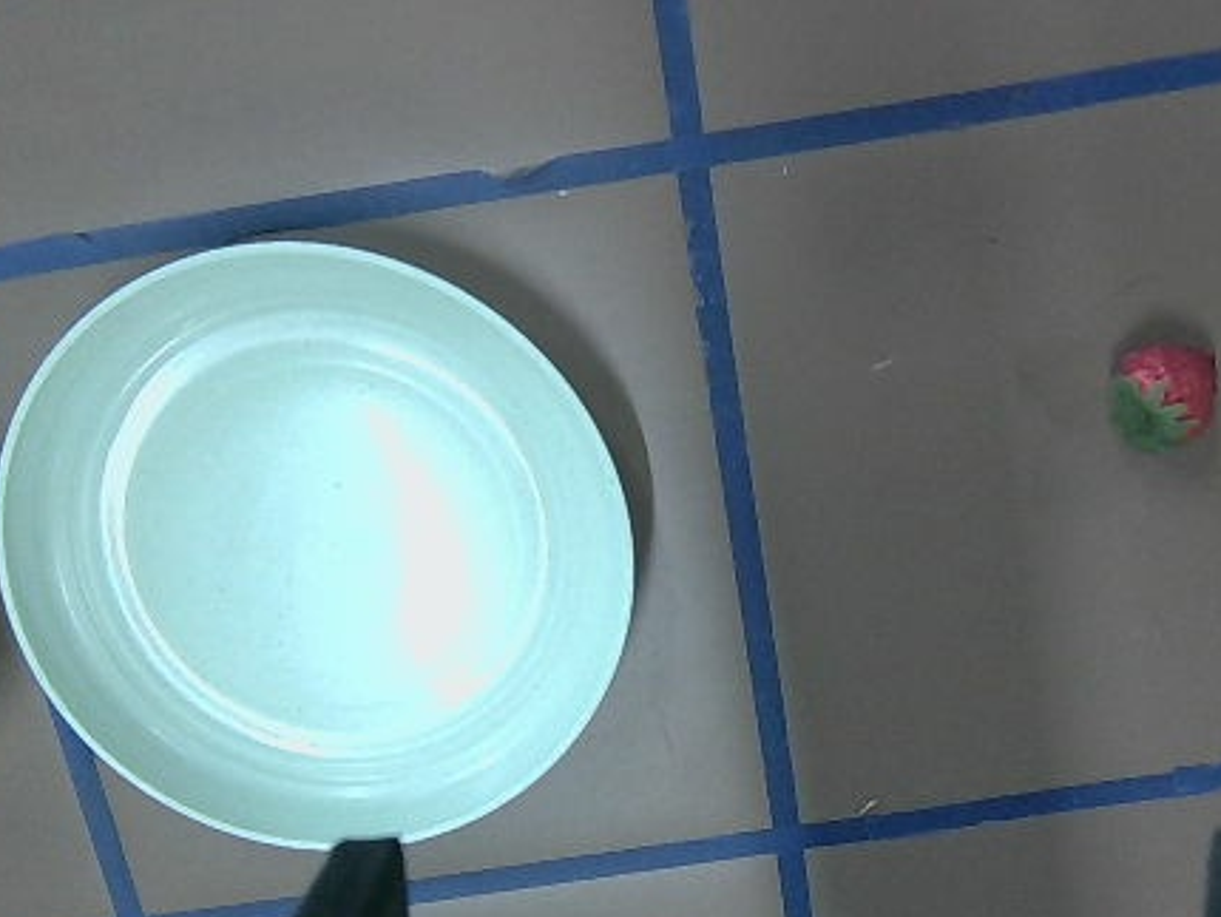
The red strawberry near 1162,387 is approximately three centimetres in width.
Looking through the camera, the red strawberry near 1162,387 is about forty centimetres away.
